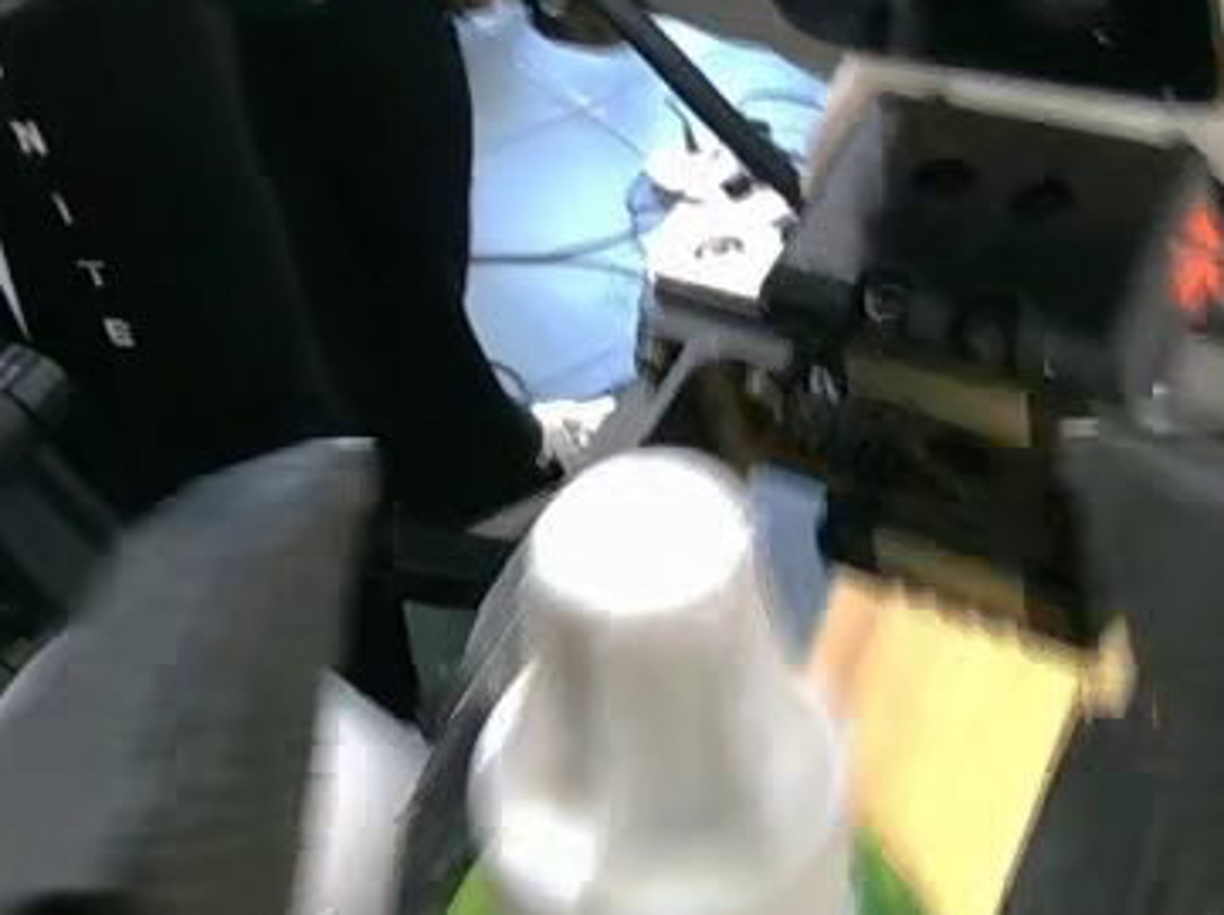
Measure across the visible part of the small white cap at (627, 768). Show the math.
Physical size ≈ 2.5 cm
Edges: (473, 782), (841, 751)
Apparent size = sqrt((841 - 473)^2 + (782 - 751)^2) = 369 px
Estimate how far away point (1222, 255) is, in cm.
13.0
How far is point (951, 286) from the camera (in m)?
0.125
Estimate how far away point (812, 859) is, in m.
0.085
